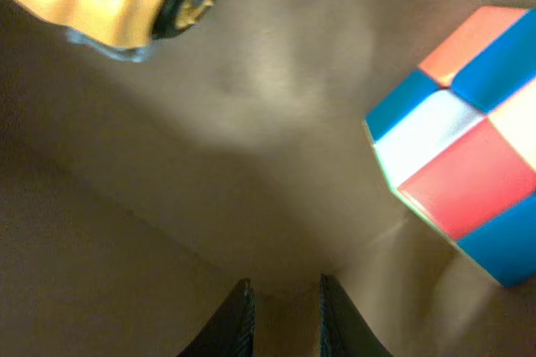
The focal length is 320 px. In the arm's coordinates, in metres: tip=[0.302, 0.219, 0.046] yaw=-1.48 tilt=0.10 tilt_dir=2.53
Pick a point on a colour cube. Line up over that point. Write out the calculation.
Colour cube: at (483, 125)
Where the gripper would land: (285, 197)
Error right in the image ≈ 0.046 m
Error up in the image ≈ 0.052 m
Image right, in the arm's axes = (cos(yaw), sin(yaw)) = (cos(-1.48), sin(-1.48)) = (0.091, -0.996)
Image up, in the arm's axes = (-sin(yaw), cos(yaw)) = (0.996, 0.091)
Move = error right · image right + error up · image up = 0.046 · (0.091, -0.996) + 0.052 · (0.996, 0.091) = (0.056, -0.041) m
New position = tip + move = (0.302, 0.219) + (0.056, -0.041) = (0.358, 0.178) m
Distance to move = √(0.056² + (-0.041)²) = 0.069 m
Lined up to begin with (within 0.02 m)? 0.069 ≥ 0.02, so no
